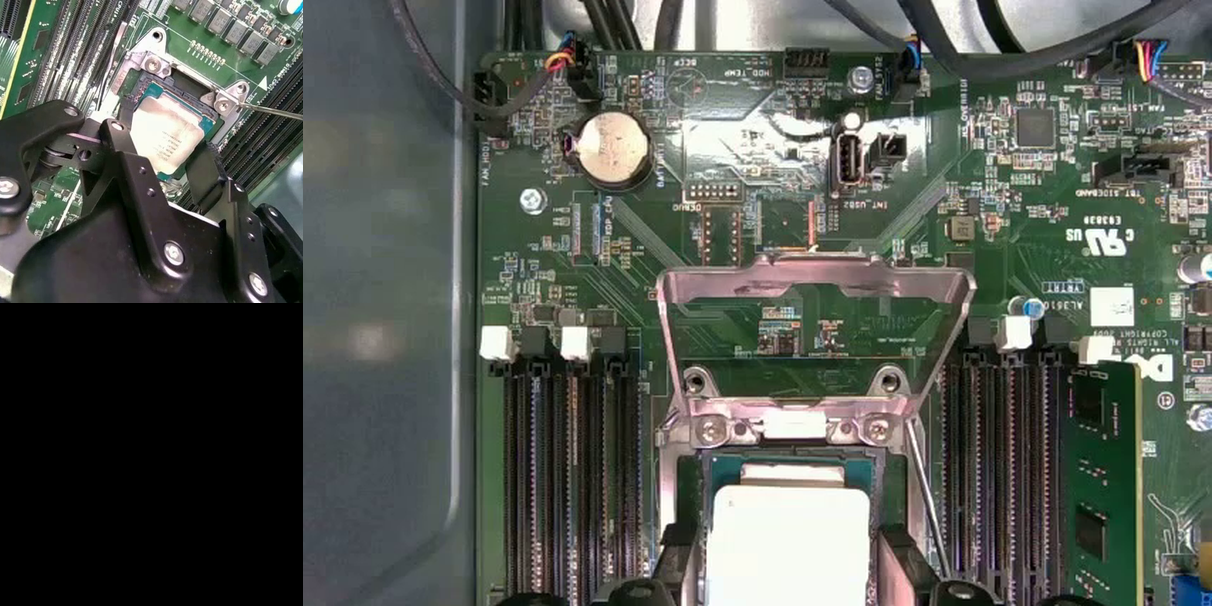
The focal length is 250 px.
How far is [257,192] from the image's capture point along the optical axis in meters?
0.18

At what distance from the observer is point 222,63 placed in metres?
0.14

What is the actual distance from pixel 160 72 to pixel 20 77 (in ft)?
0.23

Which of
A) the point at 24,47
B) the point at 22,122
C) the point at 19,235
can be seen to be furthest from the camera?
the point at 24,47

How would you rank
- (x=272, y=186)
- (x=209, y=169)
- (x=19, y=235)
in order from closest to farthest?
(x=19, y=235)
(x=209, y=169)
(x=272, y=186)

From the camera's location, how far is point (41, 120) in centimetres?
9.1

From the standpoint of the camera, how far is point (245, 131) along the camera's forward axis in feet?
0.51

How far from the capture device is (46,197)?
0.19 metres

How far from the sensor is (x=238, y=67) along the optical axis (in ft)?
0.45

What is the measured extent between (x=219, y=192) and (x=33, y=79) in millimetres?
113

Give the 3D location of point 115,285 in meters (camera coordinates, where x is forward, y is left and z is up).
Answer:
(0.056, 0.008, -0.030)

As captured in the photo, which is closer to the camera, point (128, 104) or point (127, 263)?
point (127, 263)

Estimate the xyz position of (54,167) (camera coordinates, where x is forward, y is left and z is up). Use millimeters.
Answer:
(108, 42, -7)

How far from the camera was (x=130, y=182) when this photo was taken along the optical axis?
0.08 m

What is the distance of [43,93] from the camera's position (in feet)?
0.47

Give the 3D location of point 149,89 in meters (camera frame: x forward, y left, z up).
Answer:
(0.138, 0.001, 0.034)

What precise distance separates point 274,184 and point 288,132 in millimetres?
40

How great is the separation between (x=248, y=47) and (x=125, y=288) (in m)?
0.12

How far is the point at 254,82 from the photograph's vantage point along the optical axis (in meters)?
0.14

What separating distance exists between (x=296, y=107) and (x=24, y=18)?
157 mm

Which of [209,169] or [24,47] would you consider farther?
[209,169]

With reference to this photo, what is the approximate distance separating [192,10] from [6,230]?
12.0 cm
